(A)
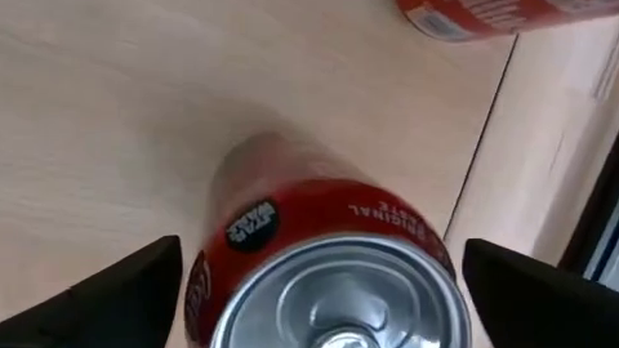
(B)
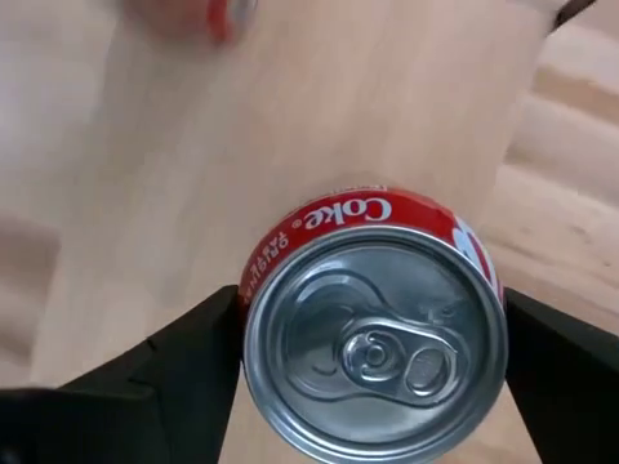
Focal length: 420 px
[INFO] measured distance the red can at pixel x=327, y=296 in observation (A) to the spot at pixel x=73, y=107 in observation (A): 15.1 cm
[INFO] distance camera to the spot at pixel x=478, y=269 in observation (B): 8.3 cm
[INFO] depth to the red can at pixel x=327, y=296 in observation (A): 8.2 cm
